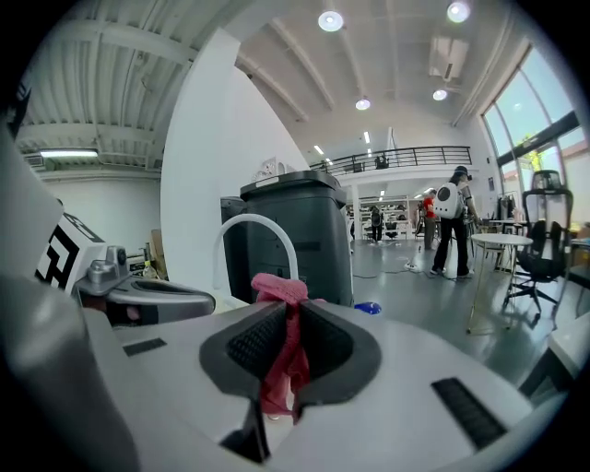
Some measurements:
<question>Measure the spot at pixel (318, 187) to the spot at pixel (242, 244), straight line. (Unit: centimeters) Round it. Number only.</question>
<answer>74</answer>
<question>What's the length of the vector from the spot at pixel (301, 124) to the spot at pixel (205, 152)? (Unit: centimeters) Round it. Number only.</question>
<answer>635</answer>
<question>How much more distant than the spot at pixel (318, 187) is the spot at pixel (413, 162)? (Unit: centimeters) Round it. Number only.</question>
<answer>317</answer>
<question>Estimate how far from the lens the spot at pixel (395, 169) is. (Unit: centimeters) Round it. Number only.</question>
<answer>419</answer>
<question>Please estimate how far the spot at pixel (395, 169) lies from the spot at pixel (413, 162). (Unit: centimeters) Round it. Number only.</question>
<answer>73</answer>
<question>Need depth of the spot at pixel (242, 244) from the camera. (Unit: centimeters) Round it. Number only.</question>
<answer>103</answer>
<question>Please tell me whether the spot at pixel (205, 152) or the spot at pixel (301, 124) is farther from the camera.</question>
<answer>spot at pixel (301, 124)</answer>
<question>Say the depth of the spot at pixel (207, 118). (Unit: centimeters) Round it. Number only.</question>
<answer>50</answer>
